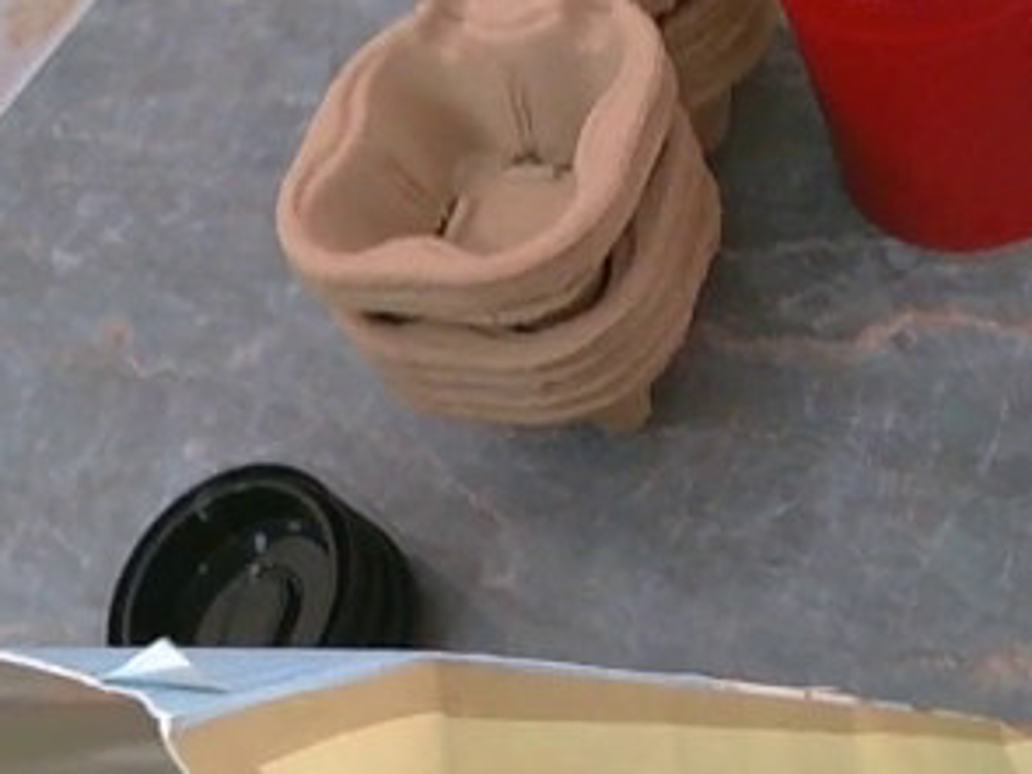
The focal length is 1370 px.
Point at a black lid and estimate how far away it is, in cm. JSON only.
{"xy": [264, 558], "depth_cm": 44.5}
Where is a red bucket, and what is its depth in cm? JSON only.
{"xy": [977, 96], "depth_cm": 35.4}
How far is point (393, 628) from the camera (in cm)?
42.4
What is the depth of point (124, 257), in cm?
58.9
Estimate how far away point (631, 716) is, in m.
0.131
